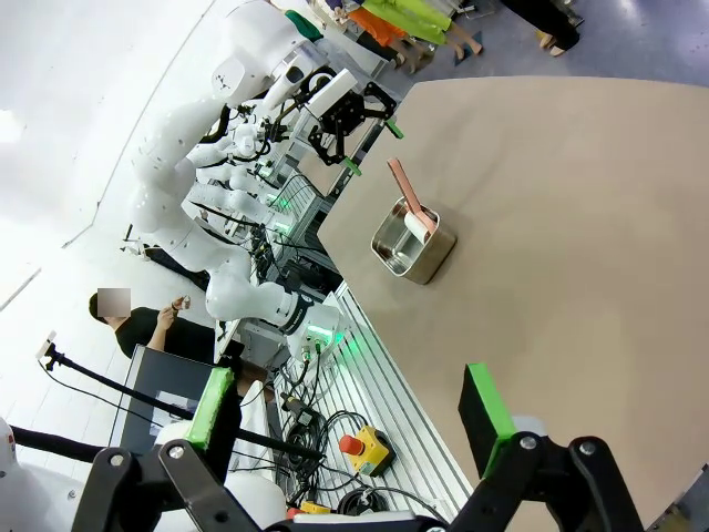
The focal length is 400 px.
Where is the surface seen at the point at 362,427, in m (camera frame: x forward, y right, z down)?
(0.880, 0.016, 0.354)

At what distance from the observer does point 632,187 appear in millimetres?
412

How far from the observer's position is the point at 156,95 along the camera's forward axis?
3.747m

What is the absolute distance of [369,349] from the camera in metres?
1.009

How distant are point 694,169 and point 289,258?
213.4 centimetres

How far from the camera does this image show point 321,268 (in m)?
2.745

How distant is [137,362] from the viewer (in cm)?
119.9

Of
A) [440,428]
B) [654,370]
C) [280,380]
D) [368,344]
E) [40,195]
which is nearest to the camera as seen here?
[654,370]

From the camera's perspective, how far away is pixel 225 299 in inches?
40.18

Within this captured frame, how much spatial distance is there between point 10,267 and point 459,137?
13.779 feet

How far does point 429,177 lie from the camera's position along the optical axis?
850 millimetres

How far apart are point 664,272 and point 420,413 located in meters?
0.546

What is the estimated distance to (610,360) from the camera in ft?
1.170

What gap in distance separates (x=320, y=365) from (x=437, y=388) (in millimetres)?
664

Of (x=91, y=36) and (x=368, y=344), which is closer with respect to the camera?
(x=368, y=344)

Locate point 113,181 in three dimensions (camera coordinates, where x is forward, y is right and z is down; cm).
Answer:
(407.2, -286.1, -108.5)

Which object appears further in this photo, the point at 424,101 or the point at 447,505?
the point at 424,101
